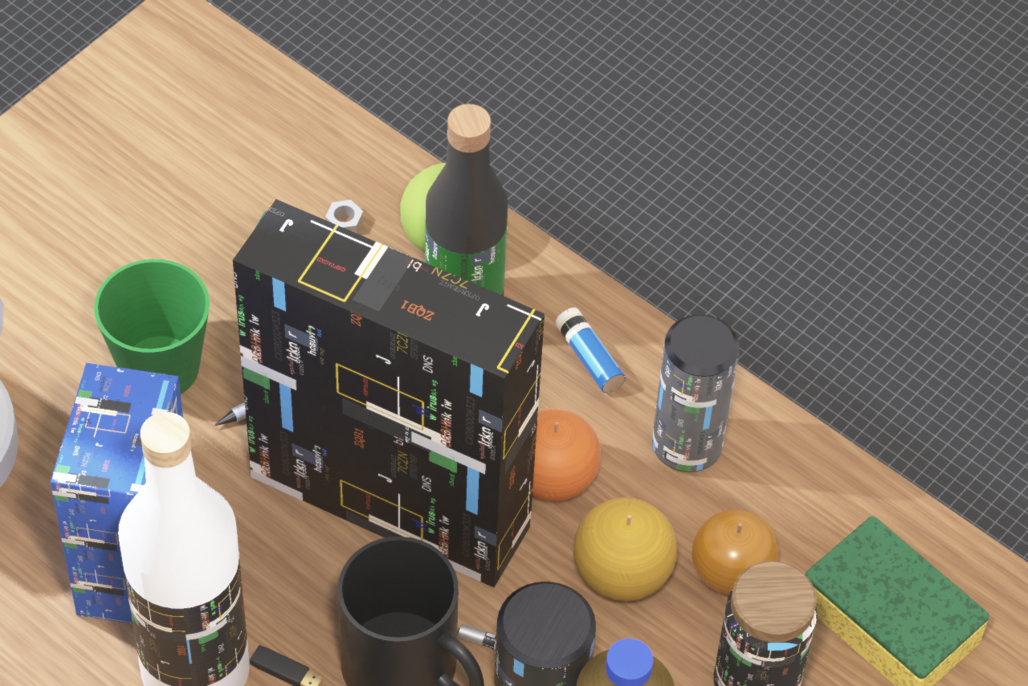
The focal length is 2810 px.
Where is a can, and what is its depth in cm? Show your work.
Position in the image: (695, 392)
Edges: (658, 388), (730, 398)
Size in the image = sqrt((730 - 658)**2 + (398 - 388)**2) = 73 px
Physical size ~ 5.2 cm
Distance = focal length * physical size / size in the image = 2810 * 5.2 / 73 = 200.2 cm
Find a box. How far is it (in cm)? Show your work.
Position in the image: (388, 389)
Edges: (238, 330), (534, 457)
Size in the image = sqrt((534 - 238)**2 + (457 - 330)**2) = 322 px
Physical size ~ 22.3 cm
Distance = focal length * physical size / size in the image = 2810 * 22.3 / 322 = 194.6 cm
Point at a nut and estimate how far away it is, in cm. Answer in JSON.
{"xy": [348, 211], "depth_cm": 220.3}
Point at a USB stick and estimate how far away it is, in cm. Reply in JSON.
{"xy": [283, 667], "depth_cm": 196.8}
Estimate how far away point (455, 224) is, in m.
2.024
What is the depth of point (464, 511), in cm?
195.5
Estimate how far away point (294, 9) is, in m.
3.236
